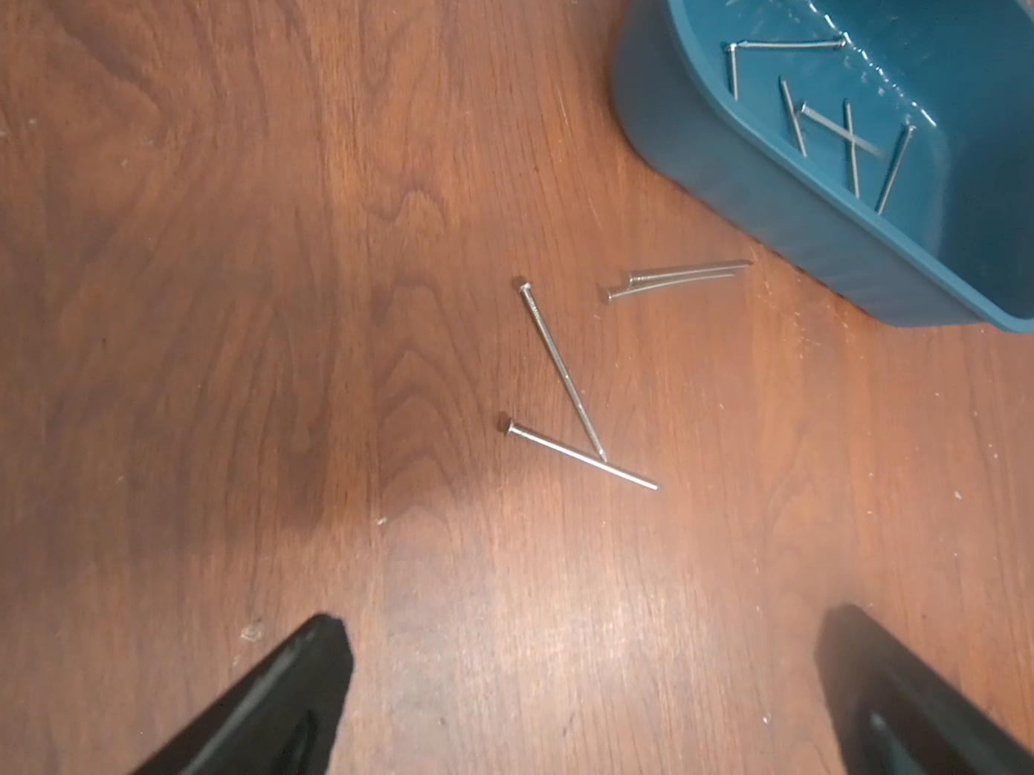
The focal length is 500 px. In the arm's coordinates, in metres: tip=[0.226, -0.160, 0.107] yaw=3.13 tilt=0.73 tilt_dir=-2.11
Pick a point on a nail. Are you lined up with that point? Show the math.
Nail: at (523, 287)
Spot straight below the gripper: (481, 520)
Gap right in the image ≈ 0.013 m
Gap up in the image ≈ 0.082 m
Image right, in the arm's axes = (cos(yaw), sin(yaw)) = (cos(3.13), sin(3.13)) = (-1.000, 0.012)
Image up, in the arm's axes = (-sin(yaw), cos(yaw)) = (-0.012, -1.000)
Move = gap right × image right + gap up × image up = 0.013 × (-1.000, 0.012) + 0.082 × (-0.012, -1.000) = (-0.014, -0.082) m
New position = tip + move = (0.226, -0.160) + (-0.014, -0.082) = (0.212, -0.242) m
Length of the move = √((-0.014)² + (-0.082)²) = 0.083 m
Lined up (within 0.02 m)? 0.083 ≥ 0.02, so no
